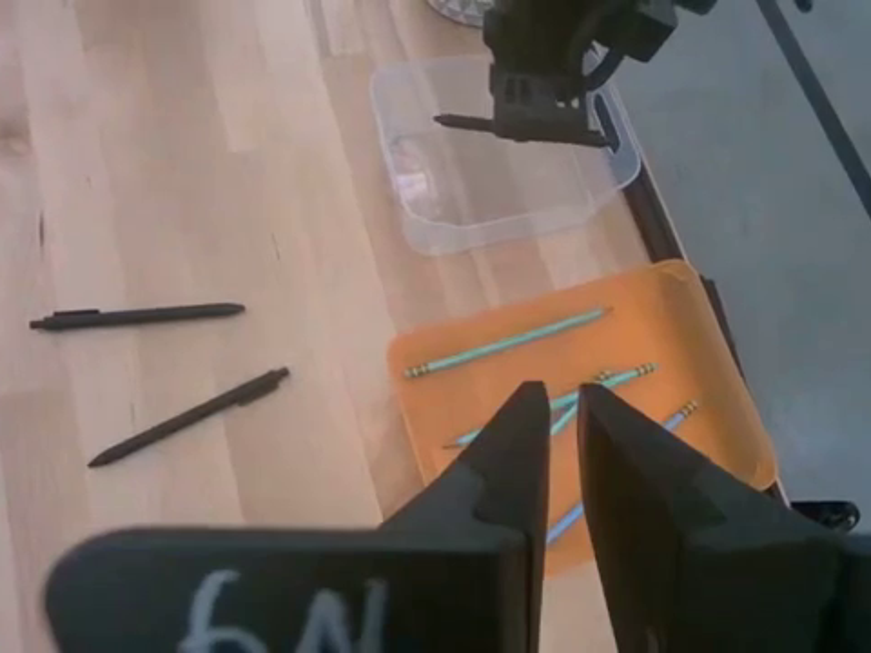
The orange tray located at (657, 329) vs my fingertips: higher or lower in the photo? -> In the photo, the orange tray located at (657, 329) appears higher than the fingertips.
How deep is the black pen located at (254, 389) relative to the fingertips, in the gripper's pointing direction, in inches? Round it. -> About 12 inches along the axis.
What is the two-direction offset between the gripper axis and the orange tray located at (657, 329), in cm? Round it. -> You'd move 13 centimeters to the right and 13 centimeters down.
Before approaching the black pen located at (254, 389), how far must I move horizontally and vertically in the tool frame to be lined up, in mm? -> To line the gripper up with the black pen located at (254, 389) in its own frame, it should move 193 millimeters to the left and 145 millimeters down.
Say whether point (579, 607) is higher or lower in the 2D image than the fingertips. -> In the 2D image, point (579, 607) appears lower than the fingertips.
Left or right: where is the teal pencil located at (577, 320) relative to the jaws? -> Hmm, right.
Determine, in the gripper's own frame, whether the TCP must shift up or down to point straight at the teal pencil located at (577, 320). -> To aim directly at the teal pencil located at (577, 320), the end effector must shift, in its own frame, down.
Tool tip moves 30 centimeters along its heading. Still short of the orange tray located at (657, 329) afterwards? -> yes
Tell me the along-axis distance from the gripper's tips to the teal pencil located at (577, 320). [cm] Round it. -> 37 centimeters more.
